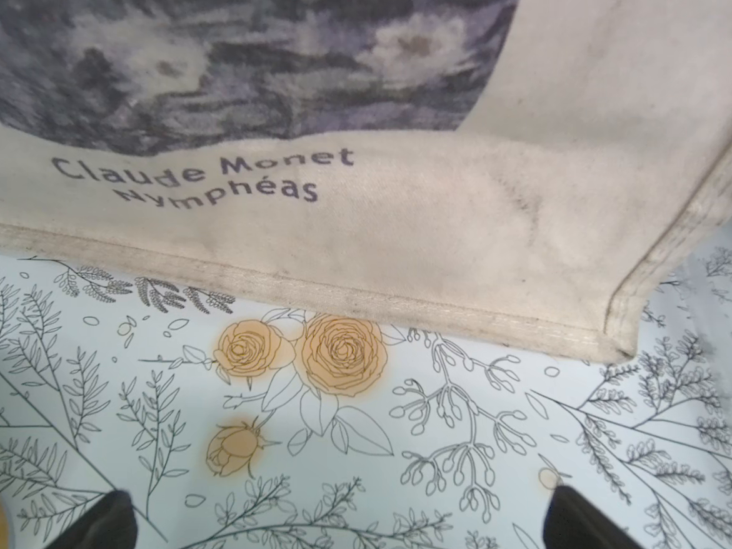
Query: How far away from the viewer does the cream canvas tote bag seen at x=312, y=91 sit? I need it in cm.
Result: 10.7 centimeters
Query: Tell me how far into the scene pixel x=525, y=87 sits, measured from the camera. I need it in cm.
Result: 11.0 centimeters
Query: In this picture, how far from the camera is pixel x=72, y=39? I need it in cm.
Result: 9.3 centimeters
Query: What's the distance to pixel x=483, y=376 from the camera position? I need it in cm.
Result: 18.1 centimeters
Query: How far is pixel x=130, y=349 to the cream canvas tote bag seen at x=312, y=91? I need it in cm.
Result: 13.2 centimeters
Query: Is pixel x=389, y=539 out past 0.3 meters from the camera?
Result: nope
